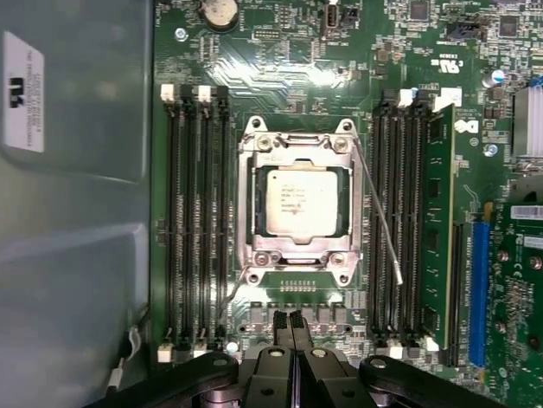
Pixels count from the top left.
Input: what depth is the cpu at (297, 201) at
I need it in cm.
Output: around 20.7cm
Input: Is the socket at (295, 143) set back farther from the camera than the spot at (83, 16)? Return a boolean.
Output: true
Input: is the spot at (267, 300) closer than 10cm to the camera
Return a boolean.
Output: false
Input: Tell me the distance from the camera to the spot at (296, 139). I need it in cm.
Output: around 20.8cm
